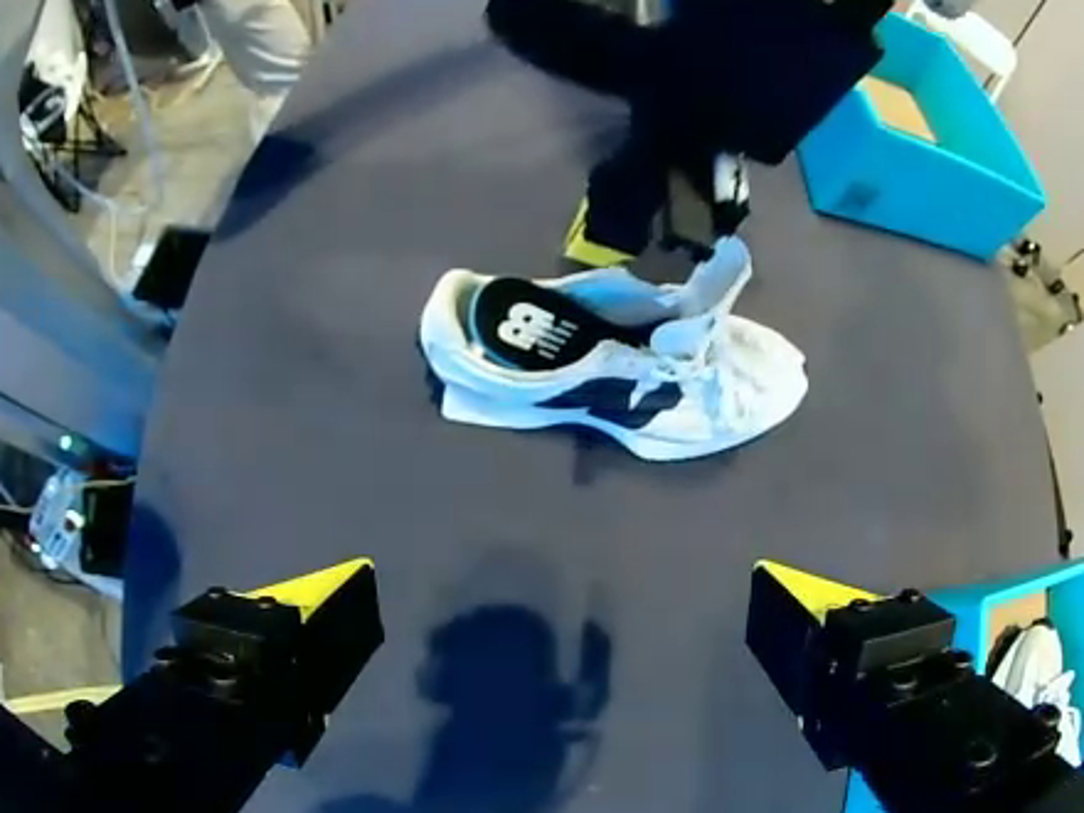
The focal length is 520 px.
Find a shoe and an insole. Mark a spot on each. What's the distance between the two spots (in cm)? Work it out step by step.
Shoe: pixel (622, 355), depth ≈ 31.6 cm
Insole: pixel (528, 328), depth ≈ 33.1 cm
Difference across the image ≈ 6.1 cm
Depth difference = 33.1 - 31.6 = 1.5 cm
Distance = √(difference across the image² + depth difference²) = √(6.1² + 1.5²) = 6.3 cm
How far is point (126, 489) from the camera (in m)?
0.674
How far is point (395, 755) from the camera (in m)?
0.295
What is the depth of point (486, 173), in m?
0.485
